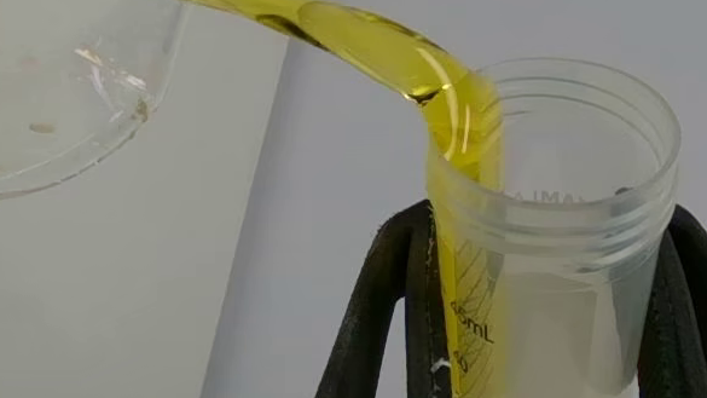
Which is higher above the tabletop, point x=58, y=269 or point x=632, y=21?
Point x=632, y=21
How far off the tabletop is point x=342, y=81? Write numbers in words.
Twenty-eight millimetres
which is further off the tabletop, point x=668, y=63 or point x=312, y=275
Point x=668, y=63
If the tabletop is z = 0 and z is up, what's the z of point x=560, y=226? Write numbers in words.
One hundred sixty-three millimetres
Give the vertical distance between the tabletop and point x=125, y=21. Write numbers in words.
Zero millimetres
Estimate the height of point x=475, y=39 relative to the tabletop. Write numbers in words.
Eighty-nine millimetres
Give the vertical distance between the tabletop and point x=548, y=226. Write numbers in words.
One hundred sixty-one millimetres
